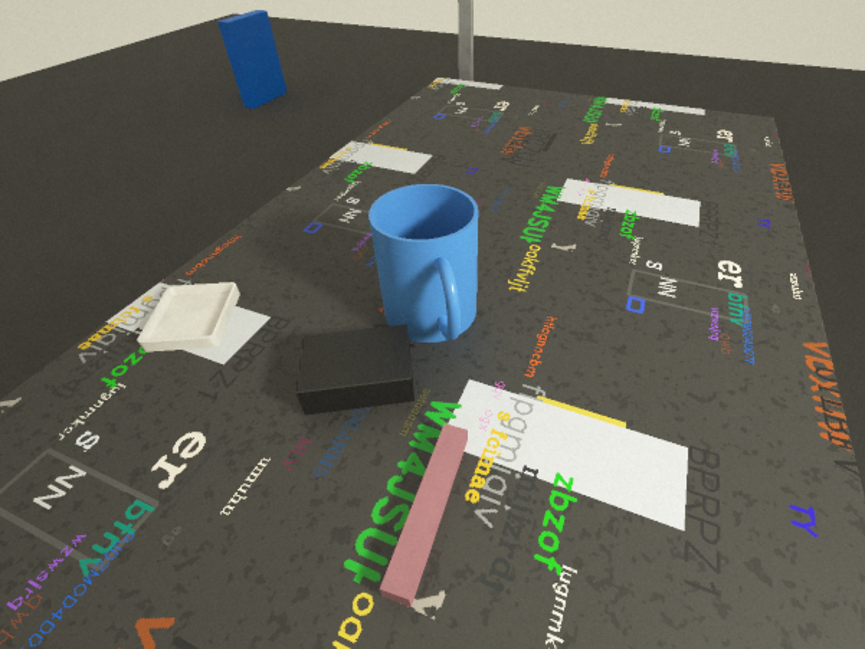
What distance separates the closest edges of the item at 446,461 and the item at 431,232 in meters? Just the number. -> 0.06
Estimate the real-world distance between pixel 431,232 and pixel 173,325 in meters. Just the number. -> 0.24
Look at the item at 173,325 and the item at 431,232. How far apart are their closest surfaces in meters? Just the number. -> 0.14
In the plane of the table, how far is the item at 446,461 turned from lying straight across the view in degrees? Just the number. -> 70
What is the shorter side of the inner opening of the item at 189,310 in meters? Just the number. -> 0.06
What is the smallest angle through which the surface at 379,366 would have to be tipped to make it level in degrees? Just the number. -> 0
